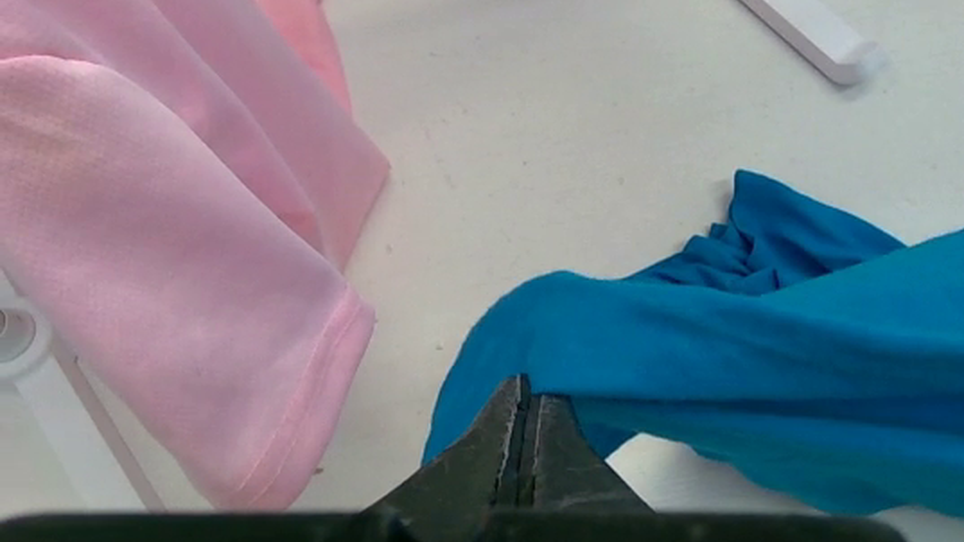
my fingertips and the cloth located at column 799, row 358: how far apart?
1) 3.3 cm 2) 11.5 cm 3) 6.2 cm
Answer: 3
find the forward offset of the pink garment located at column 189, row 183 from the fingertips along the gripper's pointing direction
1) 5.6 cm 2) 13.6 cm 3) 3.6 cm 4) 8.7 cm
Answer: 1
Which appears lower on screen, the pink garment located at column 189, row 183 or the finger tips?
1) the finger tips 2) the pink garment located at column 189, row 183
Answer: 1
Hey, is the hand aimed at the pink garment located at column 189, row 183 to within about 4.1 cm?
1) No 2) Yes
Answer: 1
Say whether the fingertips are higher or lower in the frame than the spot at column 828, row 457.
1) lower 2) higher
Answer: 2
